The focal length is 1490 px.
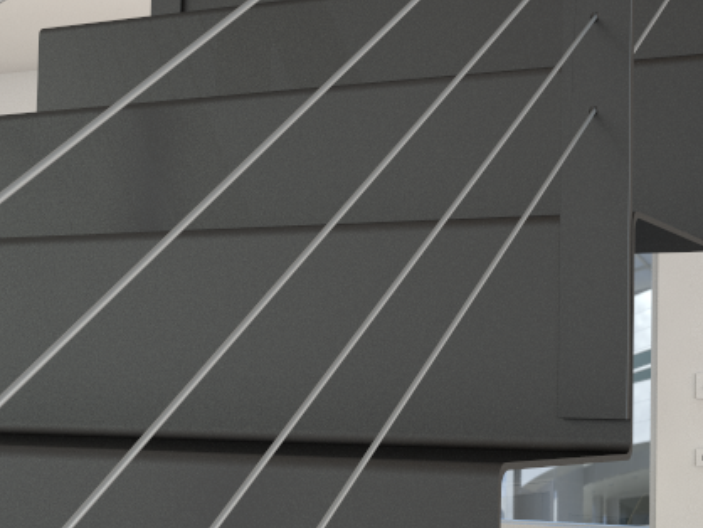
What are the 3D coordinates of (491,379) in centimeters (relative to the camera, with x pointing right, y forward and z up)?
(10, 105, -8)

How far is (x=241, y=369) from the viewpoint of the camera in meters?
1.15

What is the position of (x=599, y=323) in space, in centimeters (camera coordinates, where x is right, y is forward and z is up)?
(17, 101, -4)

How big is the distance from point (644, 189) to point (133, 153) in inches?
21.0

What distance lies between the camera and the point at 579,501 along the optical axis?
172 inches

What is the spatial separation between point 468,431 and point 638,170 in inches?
13.2

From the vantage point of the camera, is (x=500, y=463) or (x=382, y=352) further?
(x=382, y=352)

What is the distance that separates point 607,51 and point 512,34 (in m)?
0.59

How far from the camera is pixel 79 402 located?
1.22 metres

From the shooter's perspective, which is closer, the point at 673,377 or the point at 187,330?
the point at 187,330

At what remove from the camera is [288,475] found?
0.84m

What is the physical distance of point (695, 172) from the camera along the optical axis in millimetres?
1252

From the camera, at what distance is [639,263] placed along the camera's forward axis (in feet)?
14.3

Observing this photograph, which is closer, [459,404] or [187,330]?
[459,404]

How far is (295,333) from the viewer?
1.13m

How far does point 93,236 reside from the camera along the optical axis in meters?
1.23

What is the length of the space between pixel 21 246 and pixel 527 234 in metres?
0.45

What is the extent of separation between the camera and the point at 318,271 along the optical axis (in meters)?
1.13

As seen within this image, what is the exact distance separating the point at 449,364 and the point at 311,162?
0.41 metres

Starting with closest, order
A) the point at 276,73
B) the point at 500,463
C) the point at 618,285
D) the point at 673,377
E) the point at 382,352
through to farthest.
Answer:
the point at 500,463 < the point at 618,285 < the point at 382,352 < the point at 276,73 < the point at 673,377

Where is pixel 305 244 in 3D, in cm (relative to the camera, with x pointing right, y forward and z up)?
(-3, 113, 1)

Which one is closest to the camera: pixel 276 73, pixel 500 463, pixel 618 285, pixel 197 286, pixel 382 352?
pixel 500 463

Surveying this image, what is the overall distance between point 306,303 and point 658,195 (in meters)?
0.34
